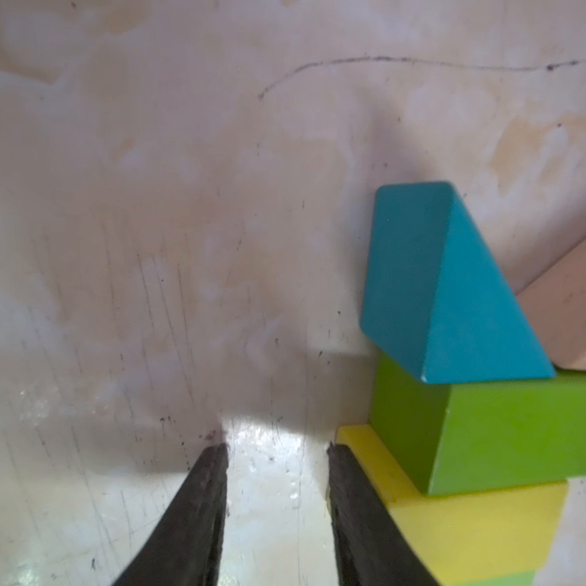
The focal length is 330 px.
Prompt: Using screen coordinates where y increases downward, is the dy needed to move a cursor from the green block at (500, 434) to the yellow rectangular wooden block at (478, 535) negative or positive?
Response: positive

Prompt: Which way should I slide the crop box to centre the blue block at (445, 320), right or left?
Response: right

